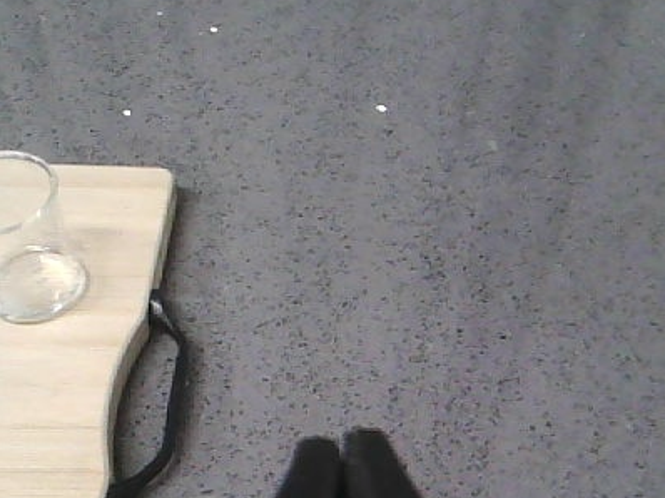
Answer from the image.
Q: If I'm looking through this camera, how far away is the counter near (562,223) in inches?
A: Depth: 17.1 inches.
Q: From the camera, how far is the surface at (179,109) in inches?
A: 19.5 inches from the camera.
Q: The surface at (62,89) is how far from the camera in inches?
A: Estimated at 20.0 inches.
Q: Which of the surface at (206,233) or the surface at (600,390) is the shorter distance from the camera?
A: Closer: the surface at (600,390)
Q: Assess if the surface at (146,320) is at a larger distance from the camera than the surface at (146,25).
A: No
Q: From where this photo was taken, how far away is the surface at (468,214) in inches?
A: It's roughly 17.2 inches from the lens.
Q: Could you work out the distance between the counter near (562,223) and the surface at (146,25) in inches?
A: Somewhere around 12.1 inches.
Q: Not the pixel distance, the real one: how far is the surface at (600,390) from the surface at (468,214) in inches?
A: 4.7 inches
